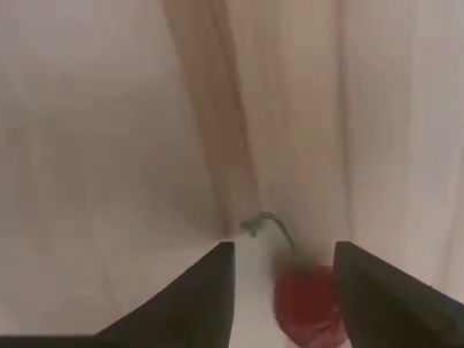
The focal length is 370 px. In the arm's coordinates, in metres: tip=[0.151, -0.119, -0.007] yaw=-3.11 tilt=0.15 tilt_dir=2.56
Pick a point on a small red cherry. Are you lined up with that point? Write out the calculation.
Small red cherry: at (307, 308)
Spot straight below the gripper: (283, 234)
Offset right in the picture ≈ 0.004 m
Offset up in the picture ≈ -0.016 m
Picture right, in the arm's axes = (cos(yaw), sin(yaw)) = (cos(-3.11), sin(-3.11)) = (-1.000, -0.032)
Picture up, in the arm's axes = (-sin(yaw), cos(yaw)) = (0.032, -1.000)
Move = offset right × picture right + offset up × picture up = 0.004 × (-1.000, -0.032) + (-0.016) × (0.032, -1.000) = (-0.005, 0.016) m
New position = tip + move = (0.151, -0.119) + (-0.005, 0.016) = (0.146, -0.103) m
Distance to move = √((-0.005)² + 0.016²) = 0.017 m
Lined up (within 0.02 m)? 0.017 < 0.02, so yes
